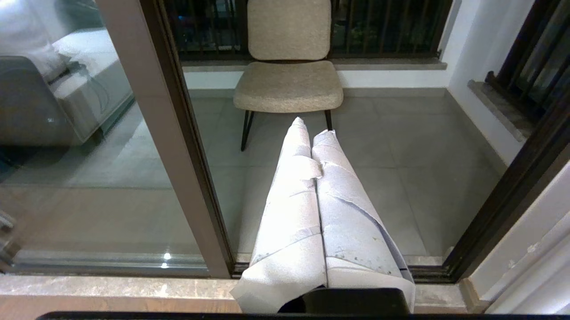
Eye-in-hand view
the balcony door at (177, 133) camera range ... 69.7 centimeters
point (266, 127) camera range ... 203.0 centimeters
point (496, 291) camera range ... 92.1 centimeters
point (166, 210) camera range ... 95.1 centimeters
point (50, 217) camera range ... 98.3 centimeters
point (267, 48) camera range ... 191.9 centimeters
